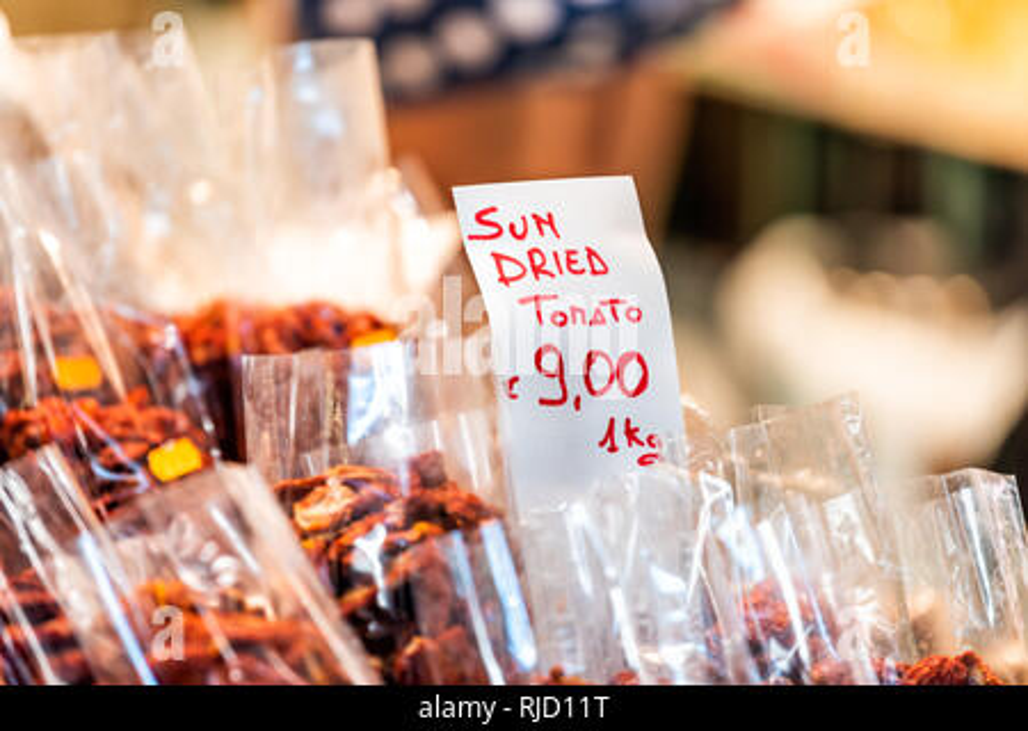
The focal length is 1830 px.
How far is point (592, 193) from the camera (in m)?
0.80
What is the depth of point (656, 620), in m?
0.69
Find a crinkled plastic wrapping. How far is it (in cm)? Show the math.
Position in the image: (396, 508)
Edges: (314, 352), (492, 681)
Size in the image = sqrt((492 - 314)^2 + (681 - 352)^2) = 374 px
Physical size ≈ 14.6 cm
Depth = focal length * physical size / size in the image = 1830 * 14.6 / 374 = 71.4 cm
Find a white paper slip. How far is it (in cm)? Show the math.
Position in the image: (572, 330)
Edges: (547, 181), (595, 478)
Size in the image = sqrt((595 - 547)^2 + (478 - 181)^2) = 301 px
Physical size ≈ 12.8 cm
Depth = focal length * physical size / size in the image = 1830 * 12.8 / 301 = 77.8 cm
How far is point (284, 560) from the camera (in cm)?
66.8
